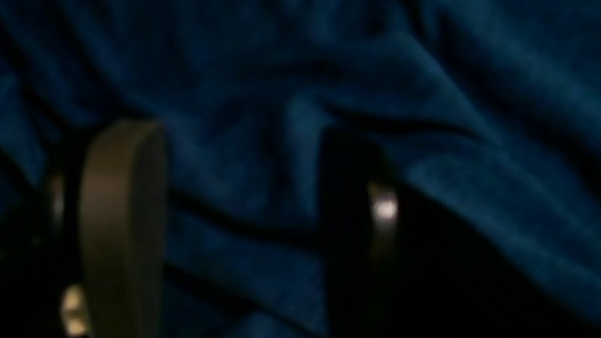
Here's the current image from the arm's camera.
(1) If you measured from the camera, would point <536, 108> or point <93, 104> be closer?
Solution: point <536, 108>
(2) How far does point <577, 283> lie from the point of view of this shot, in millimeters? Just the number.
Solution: 162
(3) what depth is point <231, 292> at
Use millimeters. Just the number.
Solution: 203
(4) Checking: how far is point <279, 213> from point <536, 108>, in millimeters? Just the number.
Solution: 84
